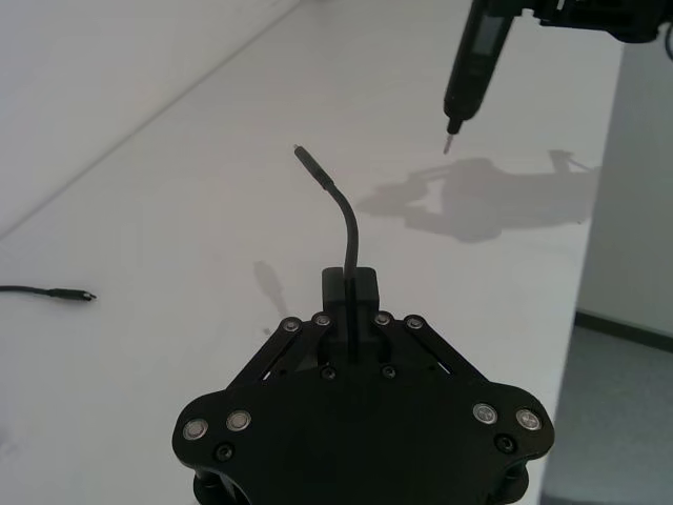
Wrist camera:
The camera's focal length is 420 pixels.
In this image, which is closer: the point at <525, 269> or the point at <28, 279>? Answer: The point at <525, 269>
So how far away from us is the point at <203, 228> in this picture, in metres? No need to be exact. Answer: 0.37 m
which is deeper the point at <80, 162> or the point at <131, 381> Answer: The point at <80, 162>
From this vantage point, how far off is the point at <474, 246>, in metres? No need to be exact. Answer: 0.29 m
